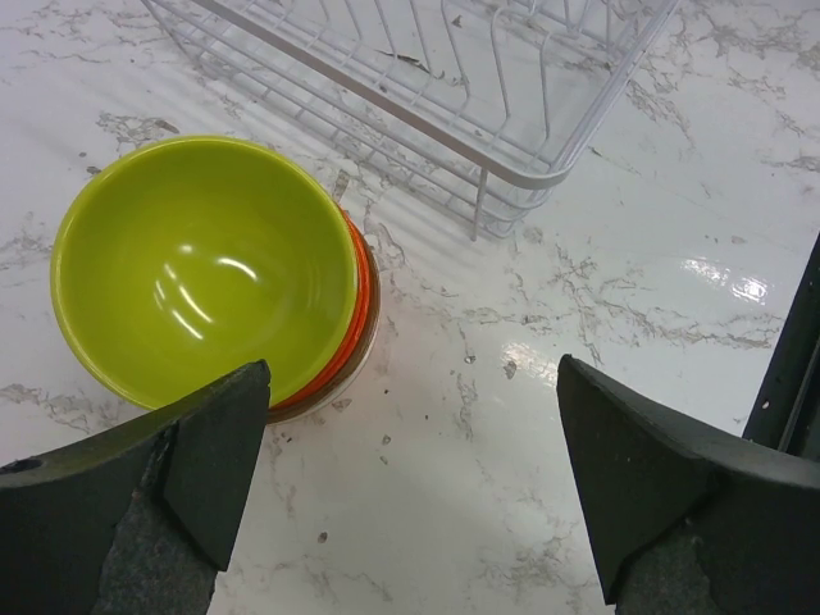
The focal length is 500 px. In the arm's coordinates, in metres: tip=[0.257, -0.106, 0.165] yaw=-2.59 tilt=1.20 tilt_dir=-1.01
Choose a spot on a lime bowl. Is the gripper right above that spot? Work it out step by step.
Lime bowl: at (199, 263)
Where the gripper would land: (425, 423)
Offset right in the image ~ -0.098 m
Offset up in the image ~ 0.062 m
Image right, in the arm's axes = (cos(yaw), sin(yaw)) = (cos(-2.59), sin(-2.59)) = (-0.852, -0.524)
Image up, in the arm's axes = (-sin(yaw), cos(yaw)) = (0.524, -0.852)
Move = offset right * image right + offset up * image up = -0.098 * (-0.852, -0.524) + 0.062 * (0.524, -0.852) = (0.116, -0.001) m
Target = tip + move = (0.257, -0.106) + (0.116, -0.001) = (0.373, -0.107) m
Length of the move = sqrt(0.116**2 + (-0.001)**2) = 0.116 m
Lined up (within 0.02 m)? 0.116 >= 0.02, so no
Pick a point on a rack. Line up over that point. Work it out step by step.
Rack: at (513, 173)
Where the gripper would land: (425, 423)
Offset right in the image ~ 0.042 m
Offset up in the image ~ 0.094 m
Image right, in the arm's axes = (cos(yaw), sin(yaw)) = (cos(-2.59), sin(-2.59)) = (-0.852, -0.524)
Image up, in the arm's axes = (-sin(yaw), cos(yaw)) = (0.524, -0.852)
Move = offset right * image right + offset up * image up = 0.042 * (-0.852, -0.524) + 0.094 * (0.524, -0.852) = (0.013, -0.102) m
Target = tip + move = (0.257, -0.106) + (0.013, -0.102) = (0.270, -0.208) m
Length of the move = sqrt(0.013**2 + (-0.102)**2) = 0.103 m
Lined up before moving (within 0.02 m)? 0.103 >= 0.02, so no
